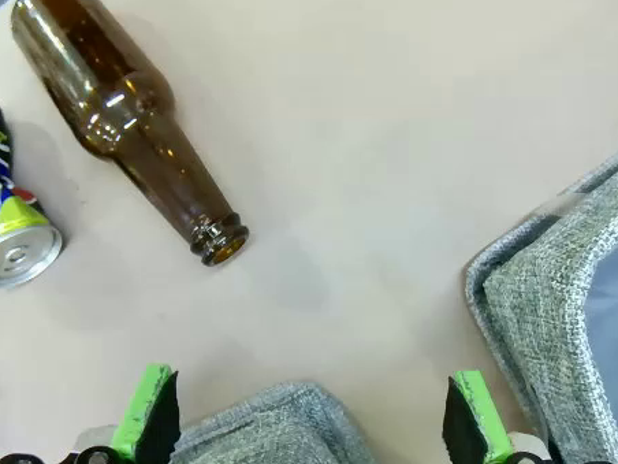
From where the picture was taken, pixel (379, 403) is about 23.2 cm away.
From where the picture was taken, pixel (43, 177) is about 26.5 cm away.
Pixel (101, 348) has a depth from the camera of 24.8 cm.
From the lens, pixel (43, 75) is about 22.9 cm away.
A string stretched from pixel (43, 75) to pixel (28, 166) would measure 6.5 cm.
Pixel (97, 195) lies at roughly 26.0 cm from the camera.
